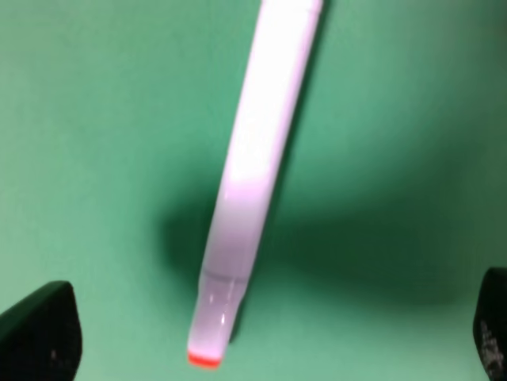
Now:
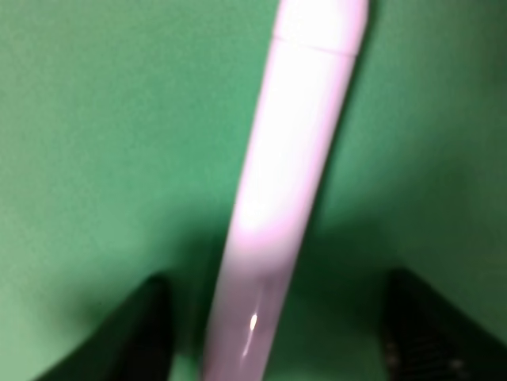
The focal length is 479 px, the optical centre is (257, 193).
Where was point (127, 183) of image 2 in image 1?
[159, 120]
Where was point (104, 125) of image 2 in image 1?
[145, 74]
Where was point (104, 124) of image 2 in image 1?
[144, 73]
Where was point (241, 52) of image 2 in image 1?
[247, 21]
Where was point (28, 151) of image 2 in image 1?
[87, 92]
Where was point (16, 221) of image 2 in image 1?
[73, 149]
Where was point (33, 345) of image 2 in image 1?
[78, 253]
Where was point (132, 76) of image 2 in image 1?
[167, 37]
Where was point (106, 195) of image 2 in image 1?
[143, 129]
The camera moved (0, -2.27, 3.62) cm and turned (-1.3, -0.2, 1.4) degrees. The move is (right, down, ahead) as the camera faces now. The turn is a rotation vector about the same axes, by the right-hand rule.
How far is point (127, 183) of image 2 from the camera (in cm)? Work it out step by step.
In image 1: (159, 120)
Lens distortion: small
With the camera's turn undone = (159, 120) rotated by (1.3, 0.2, -1.4) degrees = (158, 111)
Disparity in y = 111 − 183 = -72 px
Pixels from centre = 111 − 193 = -82 px
Depth = (focal length × move down − pixels from centre × move ahead) ÷ disparity = (479 × (-2.27) − (-82) × 3.62) ÷ (-72) = (-1087.33 − (-296.84)) ÷ (-72) = -790.49 ÷ (-72) = 11.0 cm
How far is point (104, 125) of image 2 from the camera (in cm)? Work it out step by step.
In image 1: (145, 74)
Lens distortion: small
With the camera's turn undone = (145, 74) rotated by (1.3, 0.2, -1.4) degrees = (143, 65)
Disparity in y = 65 − 125 = -60 px
Pixels from centre = 65 − 193 = -128 px
Depth = (focal length × move down − pixels from centre × move ahead) ÷ disparity = (479 × (-2.27) − (-128) × 3.62) ÷ (-60) = (-1087.33 − (-463.36)) ÷ (-60) = -623.97 ÷ (-60) = 10.4 cm
